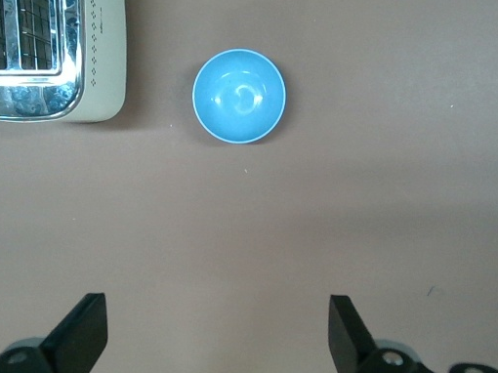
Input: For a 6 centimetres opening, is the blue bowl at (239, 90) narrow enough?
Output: No.
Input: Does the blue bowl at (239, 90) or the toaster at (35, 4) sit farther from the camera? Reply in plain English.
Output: Of the blue bowl at (239, 90) and the toaster at (35, 4), the one sitting further away is the blue bowl.
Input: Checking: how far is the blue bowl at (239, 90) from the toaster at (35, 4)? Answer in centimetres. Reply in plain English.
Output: Going straight from the blue bowl at (239, 90) to the toaster at (35, 4) covers 28.7 centimetres.
